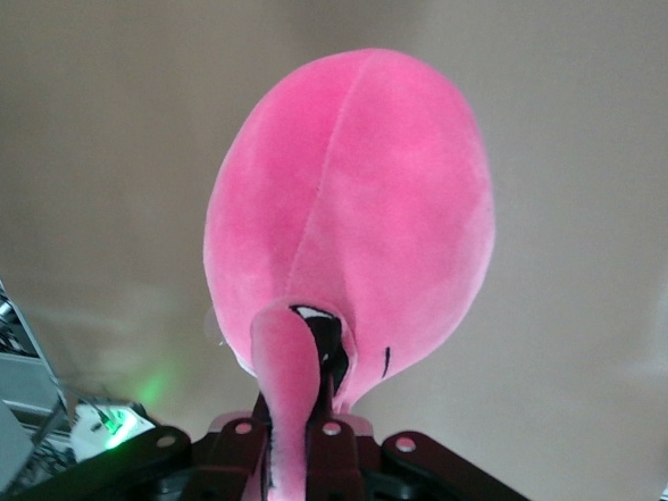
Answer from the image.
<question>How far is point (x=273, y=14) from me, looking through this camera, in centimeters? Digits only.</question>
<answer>47.1</answer>
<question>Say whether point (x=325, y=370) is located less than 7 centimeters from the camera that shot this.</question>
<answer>No.</answer>
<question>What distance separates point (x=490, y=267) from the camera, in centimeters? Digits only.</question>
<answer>58.9</answer>
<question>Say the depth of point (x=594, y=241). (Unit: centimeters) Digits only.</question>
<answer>54.1</answer>
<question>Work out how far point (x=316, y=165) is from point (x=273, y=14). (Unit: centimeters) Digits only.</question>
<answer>37.2</answer>
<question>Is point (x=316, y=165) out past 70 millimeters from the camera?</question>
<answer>Yes.</answer>
